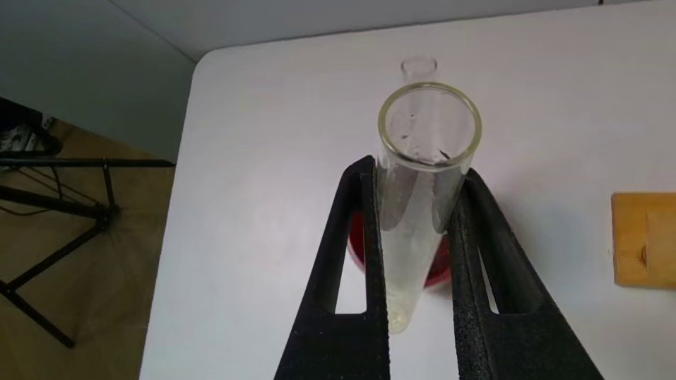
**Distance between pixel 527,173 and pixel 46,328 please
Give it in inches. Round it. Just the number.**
61

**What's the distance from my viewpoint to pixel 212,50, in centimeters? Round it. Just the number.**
50

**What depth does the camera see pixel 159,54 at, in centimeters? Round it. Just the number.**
53

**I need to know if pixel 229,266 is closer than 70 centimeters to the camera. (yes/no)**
yes

